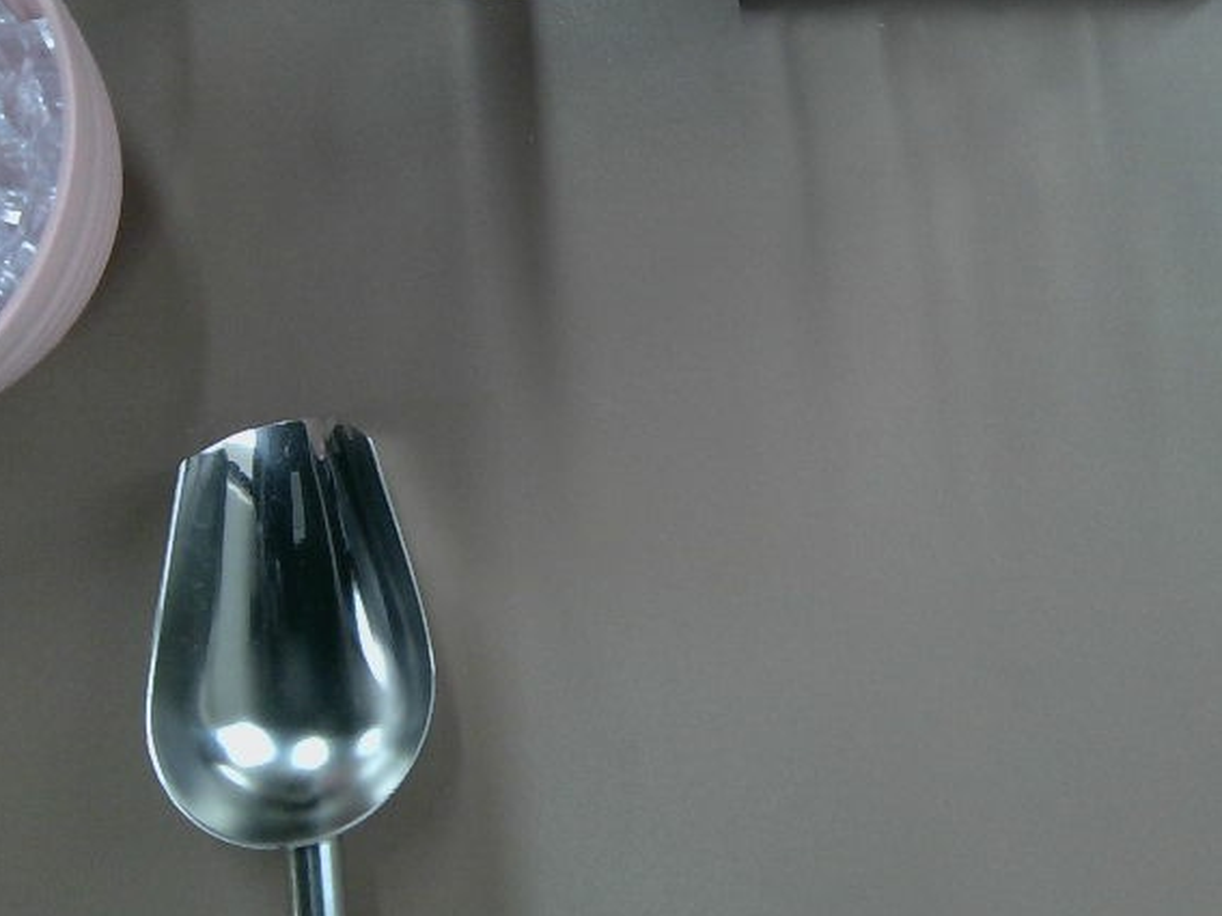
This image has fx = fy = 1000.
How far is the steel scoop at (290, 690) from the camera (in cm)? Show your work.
Physical size ≈ 14.4 cm
Opposite edges: (272, 846), (321, 426)
Size in pixels = √((321 − 272)² + (846 − 426)²) = 423 px
Distance = focal length × physical size ÷ size in pixels = 1000 × 14.4 ÷ 423 = 34.0 cm
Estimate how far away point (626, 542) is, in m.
0.384
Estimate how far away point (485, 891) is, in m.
0.373
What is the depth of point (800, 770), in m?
0.381
